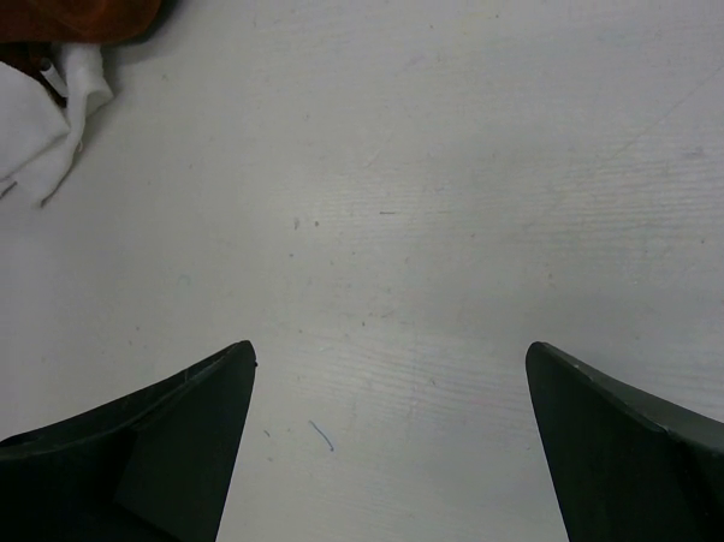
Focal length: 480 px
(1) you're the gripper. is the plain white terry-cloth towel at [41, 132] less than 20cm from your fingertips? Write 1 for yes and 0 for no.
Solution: 0
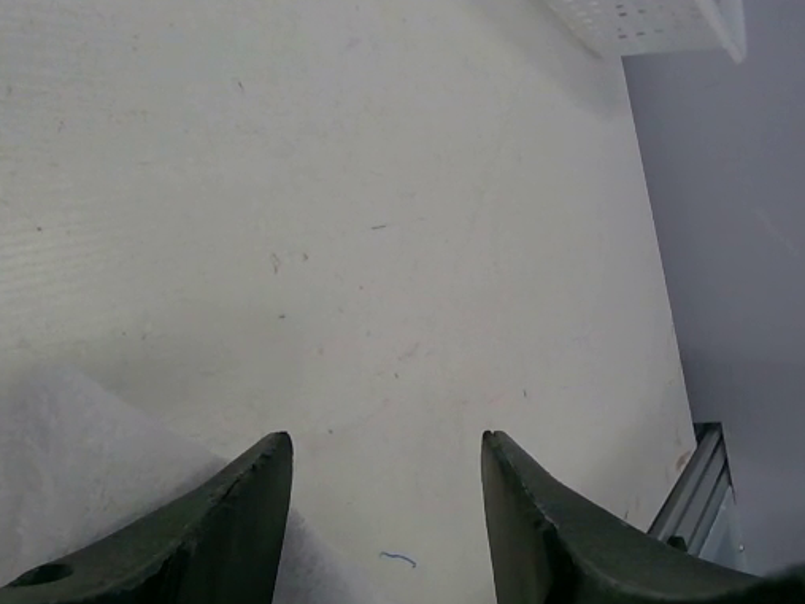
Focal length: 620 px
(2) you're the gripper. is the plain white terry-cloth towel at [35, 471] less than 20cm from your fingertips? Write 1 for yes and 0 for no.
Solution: 1
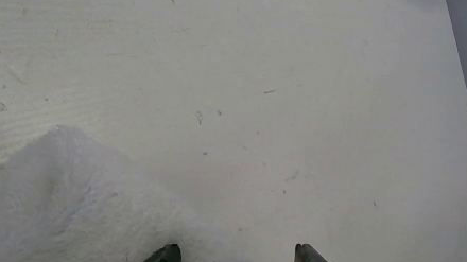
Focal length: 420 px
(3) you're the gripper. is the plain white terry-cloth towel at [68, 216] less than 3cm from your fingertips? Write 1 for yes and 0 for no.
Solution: 0
